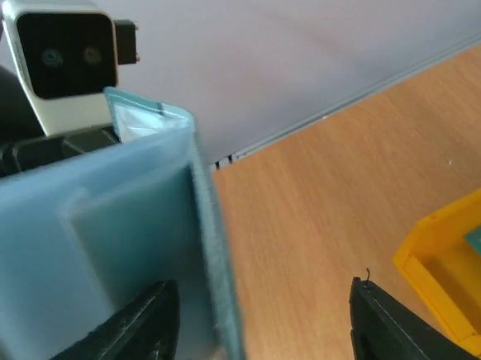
What distance along the pointing axis separates the jaws from the yellow bin at pixel (480, 312), in millimeters? Number only.
176

Is it a move to the right to line the TCP up with the yellow bin at pixel (480, 312)? Write 1 for yes and 0 for no.
1

